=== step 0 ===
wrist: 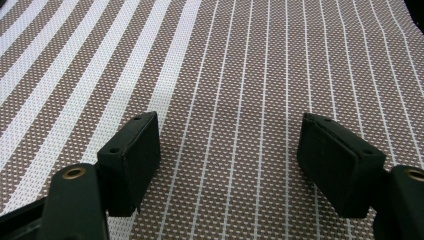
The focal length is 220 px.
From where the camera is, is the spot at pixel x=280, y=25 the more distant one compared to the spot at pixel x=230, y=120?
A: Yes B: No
A: Yes
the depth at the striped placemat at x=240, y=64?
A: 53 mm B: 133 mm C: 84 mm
B: 133 mm
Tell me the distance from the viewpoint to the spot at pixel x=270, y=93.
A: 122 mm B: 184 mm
A: 122 mm
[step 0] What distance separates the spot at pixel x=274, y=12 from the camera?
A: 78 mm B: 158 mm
B: 158 mm
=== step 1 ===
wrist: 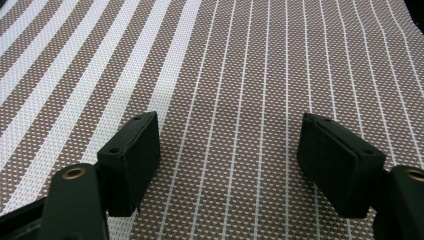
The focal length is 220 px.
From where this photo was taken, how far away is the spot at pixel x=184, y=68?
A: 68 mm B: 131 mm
B: 131 mm
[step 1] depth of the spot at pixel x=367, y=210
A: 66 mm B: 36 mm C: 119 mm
A: 66 mm
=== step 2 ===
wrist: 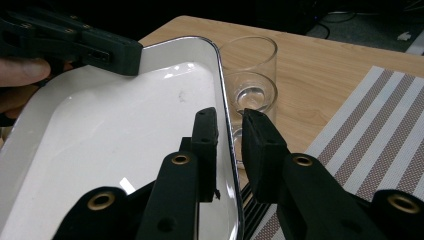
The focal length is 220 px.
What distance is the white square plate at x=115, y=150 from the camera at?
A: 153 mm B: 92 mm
A: 153 mm
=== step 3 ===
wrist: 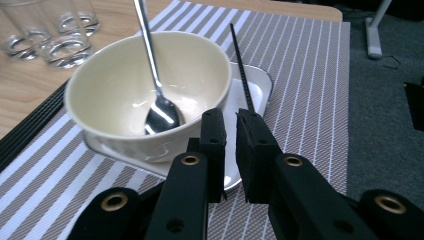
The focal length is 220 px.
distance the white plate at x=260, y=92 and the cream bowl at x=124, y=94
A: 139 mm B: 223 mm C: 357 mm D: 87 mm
A: 139 mm
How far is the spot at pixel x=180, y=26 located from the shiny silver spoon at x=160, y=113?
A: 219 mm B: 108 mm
A: 219 mm
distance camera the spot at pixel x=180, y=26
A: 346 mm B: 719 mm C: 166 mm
A: 346 mm
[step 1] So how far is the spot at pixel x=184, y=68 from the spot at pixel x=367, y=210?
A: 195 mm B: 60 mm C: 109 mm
C: 109 mm
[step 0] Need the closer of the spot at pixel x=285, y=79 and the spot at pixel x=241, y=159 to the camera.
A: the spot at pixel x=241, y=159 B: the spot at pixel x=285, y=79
A: the spot at pixel x=241, y=159
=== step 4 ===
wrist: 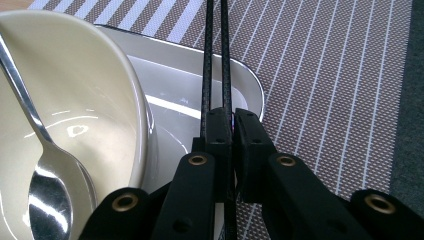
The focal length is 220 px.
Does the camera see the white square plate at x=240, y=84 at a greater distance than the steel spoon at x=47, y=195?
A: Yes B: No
A: Yes
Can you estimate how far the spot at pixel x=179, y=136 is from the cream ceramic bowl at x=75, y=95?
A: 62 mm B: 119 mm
A: 62 mm
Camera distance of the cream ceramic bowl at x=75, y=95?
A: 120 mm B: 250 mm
A: 120 mm
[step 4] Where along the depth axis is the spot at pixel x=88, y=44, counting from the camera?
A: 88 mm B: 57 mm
A: 88 mm
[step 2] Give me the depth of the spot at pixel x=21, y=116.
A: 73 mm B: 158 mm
B: 158 mm
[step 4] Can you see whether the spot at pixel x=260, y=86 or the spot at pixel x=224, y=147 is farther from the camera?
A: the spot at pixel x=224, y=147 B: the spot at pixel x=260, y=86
B: the spot at pixel x=260, y=86
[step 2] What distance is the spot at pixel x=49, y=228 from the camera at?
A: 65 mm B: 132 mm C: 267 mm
B: 132 mm
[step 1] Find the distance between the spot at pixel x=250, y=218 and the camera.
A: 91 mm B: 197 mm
A: 91 mm
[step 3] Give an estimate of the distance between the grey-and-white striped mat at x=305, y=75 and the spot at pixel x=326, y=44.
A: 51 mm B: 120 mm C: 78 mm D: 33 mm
C: 78 mm
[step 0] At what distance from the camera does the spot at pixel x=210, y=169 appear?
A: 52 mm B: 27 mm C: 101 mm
C: 101 mm
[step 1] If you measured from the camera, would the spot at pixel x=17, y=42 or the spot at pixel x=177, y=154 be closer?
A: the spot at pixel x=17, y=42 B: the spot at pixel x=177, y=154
B: the spot at pixel x=177, y=154
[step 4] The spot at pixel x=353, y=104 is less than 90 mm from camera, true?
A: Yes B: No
B: No
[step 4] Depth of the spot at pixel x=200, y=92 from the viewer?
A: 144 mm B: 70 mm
A: 144 mm
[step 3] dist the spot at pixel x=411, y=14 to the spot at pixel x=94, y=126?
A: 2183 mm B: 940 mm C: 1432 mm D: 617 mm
A: 2183 mm
